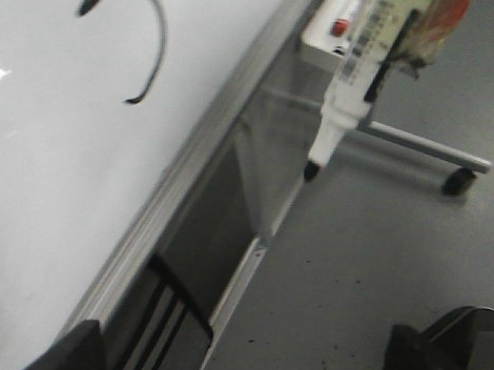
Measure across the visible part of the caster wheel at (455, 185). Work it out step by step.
True size ≈ 6.7 cm
Edge pixels: (449, 195), (468, 170)
Size in the image = √((468 − 449)² + (195 − 170)²) = 31 px
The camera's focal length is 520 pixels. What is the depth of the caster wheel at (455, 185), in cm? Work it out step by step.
Depth = focal length × true size ÷ size in the image = 520 × 6.7 ÷ 31 = 112.4 cm
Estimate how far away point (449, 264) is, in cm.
110.3
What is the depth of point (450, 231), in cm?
113.1
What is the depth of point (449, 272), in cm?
109.6
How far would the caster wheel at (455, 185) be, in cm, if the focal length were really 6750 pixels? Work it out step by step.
Depth = focal length × true size ÷ size in the image = 6750 × 6.7 ÷ 31 = 1458.9 cm
